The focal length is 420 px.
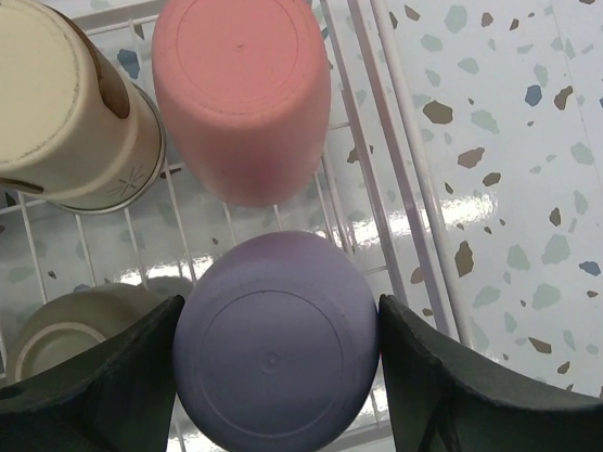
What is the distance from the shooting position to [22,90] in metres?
0.15

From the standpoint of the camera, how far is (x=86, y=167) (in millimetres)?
172

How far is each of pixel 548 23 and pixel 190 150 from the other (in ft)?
0.94

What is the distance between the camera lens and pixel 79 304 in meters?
0.18

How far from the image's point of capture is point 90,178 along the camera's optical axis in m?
0.18

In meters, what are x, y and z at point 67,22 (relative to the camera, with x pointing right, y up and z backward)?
(-0.085, 0.074, -0.155)

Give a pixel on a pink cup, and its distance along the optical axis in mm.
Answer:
(243, 78), 129 mm

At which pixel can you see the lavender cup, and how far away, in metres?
(276, 354), 0.111 metres

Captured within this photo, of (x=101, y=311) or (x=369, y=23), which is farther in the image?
(x=369, y=23)

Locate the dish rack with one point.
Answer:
(407, 131)

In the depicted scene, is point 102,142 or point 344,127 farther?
point 344,127

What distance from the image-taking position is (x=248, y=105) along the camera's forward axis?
129 millimetres

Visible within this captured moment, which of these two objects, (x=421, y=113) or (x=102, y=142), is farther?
(x=421, y=113)

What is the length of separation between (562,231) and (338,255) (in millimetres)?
231

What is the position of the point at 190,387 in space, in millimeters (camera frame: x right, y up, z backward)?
(-30, -43, -112)

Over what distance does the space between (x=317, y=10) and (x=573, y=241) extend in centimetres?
23.8

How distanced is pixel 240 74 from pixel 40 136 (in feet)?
0.24

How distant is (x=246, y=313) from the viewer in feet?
0.36

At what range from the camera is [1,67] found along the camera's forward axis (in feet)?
0.48

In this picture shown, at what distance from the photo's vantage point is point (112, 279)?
0.883 feet

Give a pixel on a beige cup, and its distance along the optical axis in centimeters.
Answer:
(42, 90), 14.6 centimeters
